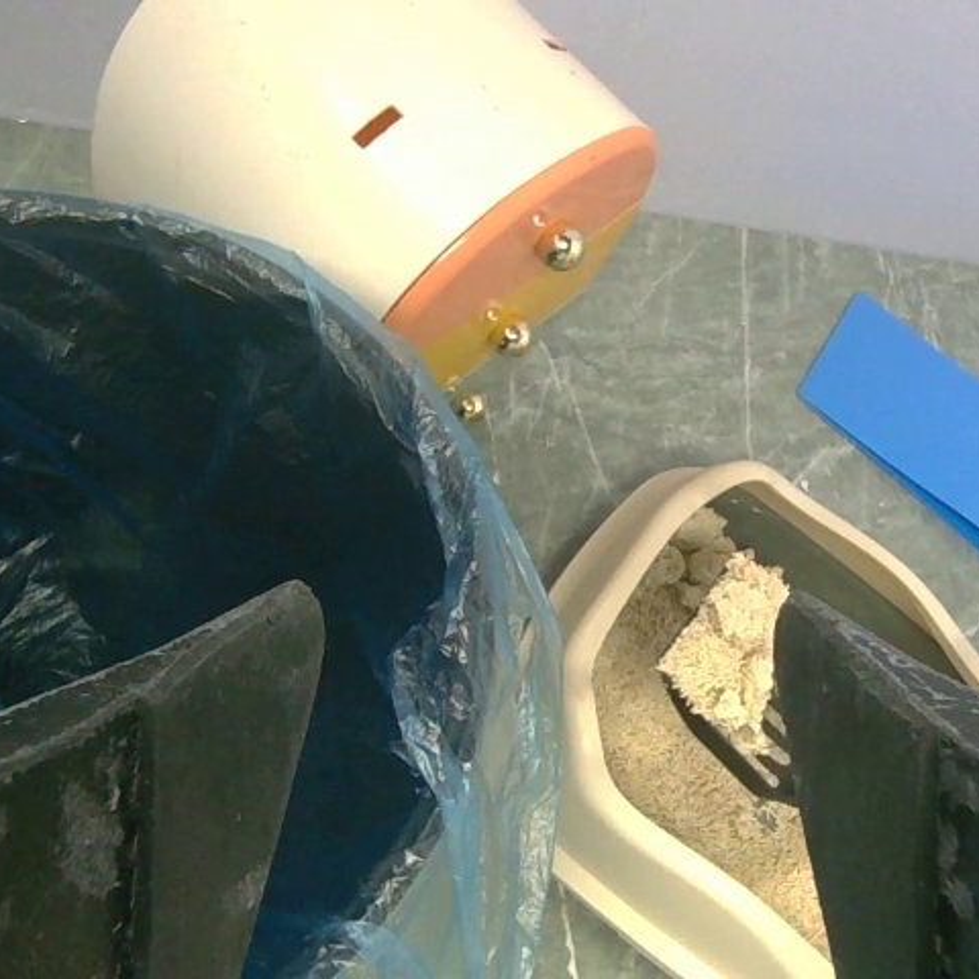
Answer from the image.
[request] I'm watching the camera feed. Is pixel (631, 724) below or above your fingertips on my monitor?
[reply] Below.
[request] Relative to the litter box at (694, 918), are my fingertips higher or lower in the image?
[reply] Higher.
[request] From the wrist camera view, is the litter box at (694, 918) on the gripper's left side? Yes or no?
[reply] No.
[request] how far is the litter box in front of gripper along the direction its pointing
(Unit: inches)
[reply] 1.3
